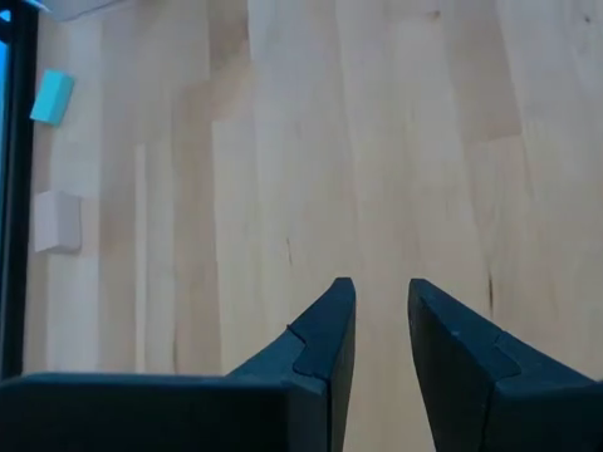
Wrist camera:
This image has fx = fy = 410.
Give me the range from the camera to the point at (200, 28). 449 mm
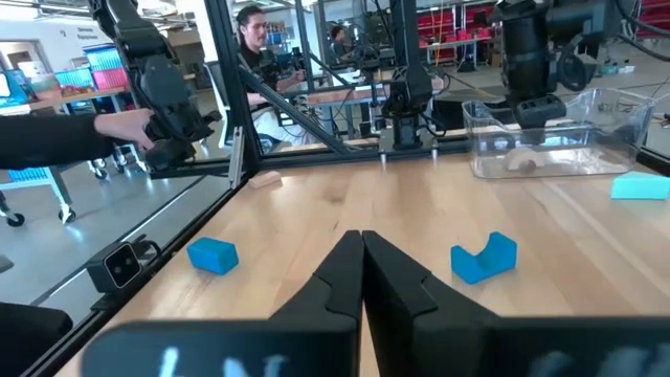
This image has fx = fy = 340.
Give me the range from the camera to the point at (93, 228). 2640 mm
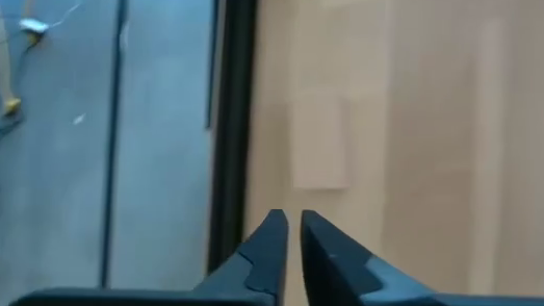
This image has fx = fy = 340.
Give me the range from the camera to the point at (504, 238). 175 mm
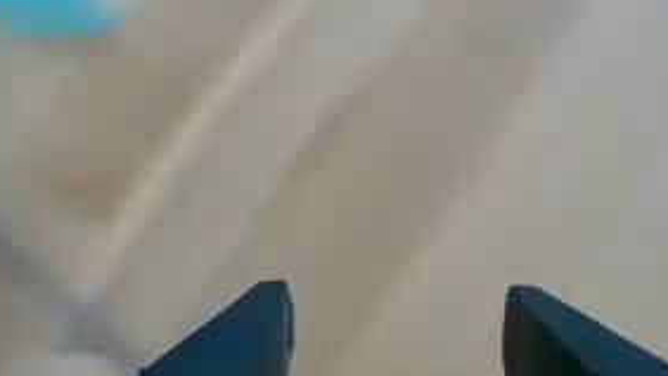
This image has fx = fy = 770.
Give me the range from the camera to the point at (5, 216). 264 mm
